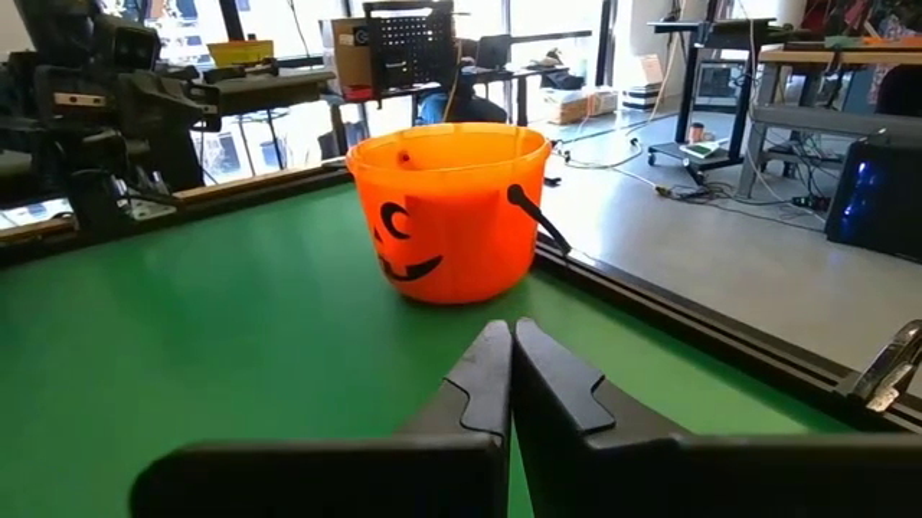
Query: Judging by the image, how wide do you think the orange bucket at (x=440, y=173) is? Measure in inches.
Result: 5.3in
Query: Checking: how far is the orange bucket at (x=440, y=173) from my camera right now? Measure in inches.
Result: 13.4in
